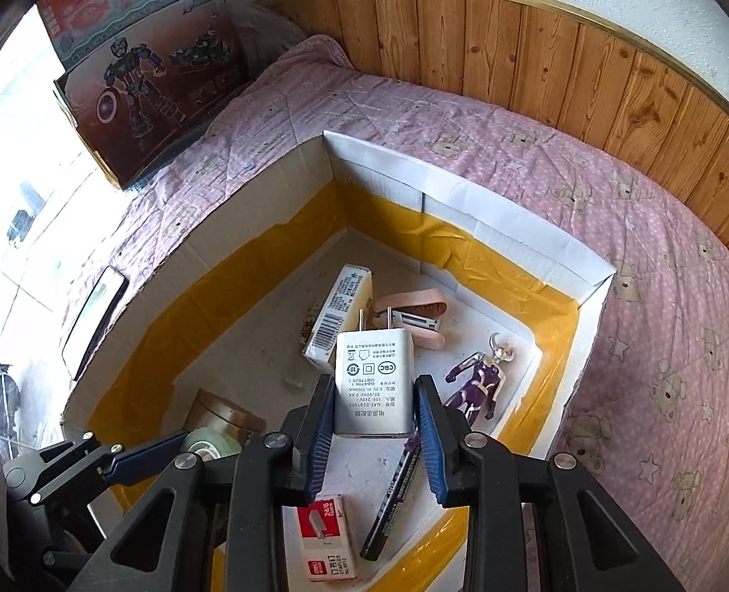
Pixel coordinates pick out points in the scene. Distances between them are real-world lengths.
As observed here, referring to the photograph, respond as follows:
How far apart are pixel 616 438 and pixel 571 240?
189mm

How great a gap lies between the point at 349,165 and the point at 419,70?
1.403 ft

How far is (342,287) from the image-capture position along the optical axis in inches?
8.38

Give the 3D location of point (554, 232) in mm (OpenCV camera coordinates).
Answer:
(101, -35, 138)

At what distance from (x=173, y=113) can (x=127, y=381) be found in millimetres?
637

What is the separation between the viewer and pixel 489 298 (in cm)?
22.4

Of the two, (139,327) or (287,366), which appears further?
(287,366)

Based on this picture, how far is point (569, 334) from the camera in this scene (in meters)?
0.156

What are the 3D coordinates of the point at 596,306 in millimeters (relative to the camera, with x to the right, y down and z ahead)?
(121, 5, 125)

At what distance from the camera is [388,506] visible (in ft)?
0.566

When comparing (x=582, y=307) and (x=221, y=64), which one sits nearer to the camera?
(x=582, y=307)

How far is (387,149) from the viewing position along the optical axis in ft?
0.593

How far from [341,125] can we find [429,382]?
1.409ft

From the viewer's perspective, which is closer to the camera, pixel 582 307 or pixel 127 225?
pixel 582 307

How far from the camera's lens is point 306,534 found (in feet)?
0.536

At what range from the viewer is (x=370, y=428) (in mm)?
103

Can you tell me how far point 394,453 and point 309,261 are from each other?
0.601 feet

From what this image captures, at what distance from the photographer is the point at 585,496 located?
0.153 ft

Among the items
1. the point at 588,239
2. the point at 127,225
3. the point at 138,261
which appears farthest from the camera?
the point at 127,225

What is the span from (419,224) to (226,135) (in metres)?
0.460

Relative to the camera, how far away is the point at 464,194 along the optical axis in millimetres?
163

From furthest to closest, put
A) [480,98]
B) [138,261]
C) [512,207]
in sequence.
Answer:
[480,98] → [138,261] → [512,207]

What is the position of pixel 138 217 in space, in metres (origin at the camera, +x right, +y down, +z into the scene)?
(-0.381, -0.135, 0.396)
